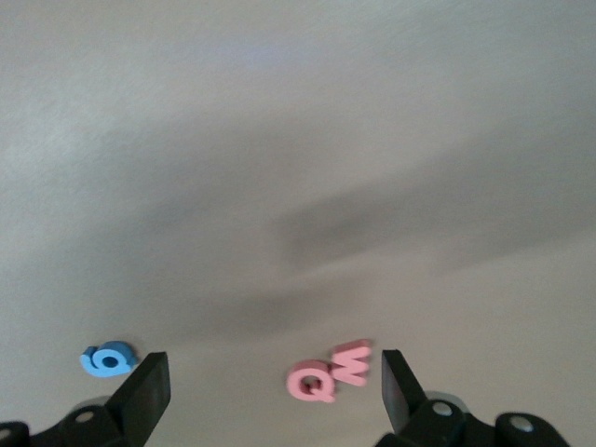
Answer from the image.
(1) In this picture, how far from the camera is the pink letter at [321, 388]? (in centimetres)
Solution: 25.5 centimeters
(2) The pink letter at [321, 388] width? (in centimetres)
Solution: 3.3 centimeters
